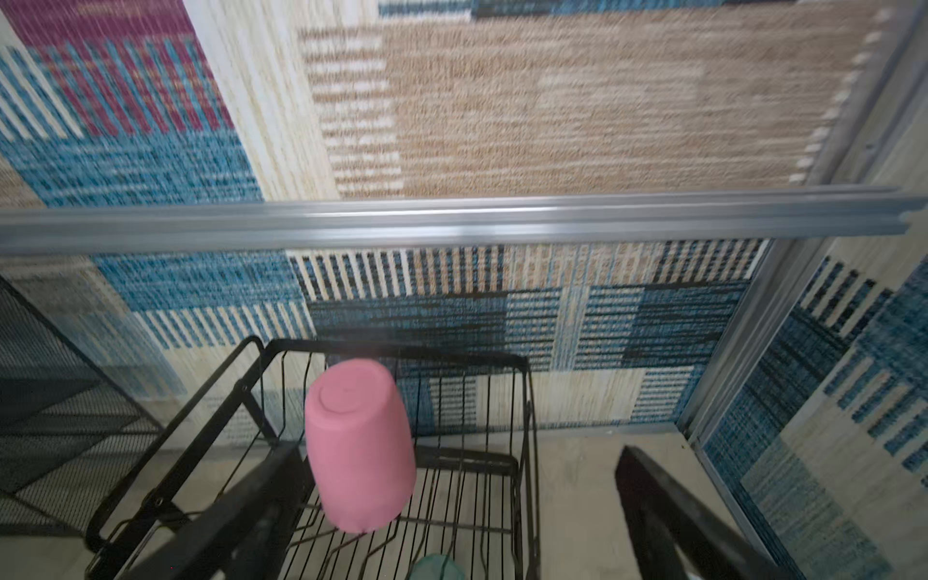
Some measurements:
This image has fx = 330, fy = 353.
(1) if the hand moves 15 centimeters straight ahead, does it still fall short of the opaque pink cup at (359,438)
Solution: No
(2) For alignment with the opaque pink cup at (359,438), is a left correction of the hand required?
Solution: Yes
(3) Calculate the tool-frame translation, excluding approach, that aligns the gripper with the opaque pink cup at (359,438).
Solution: Left by 6.8 centimeters, down by 9.3 centimeters
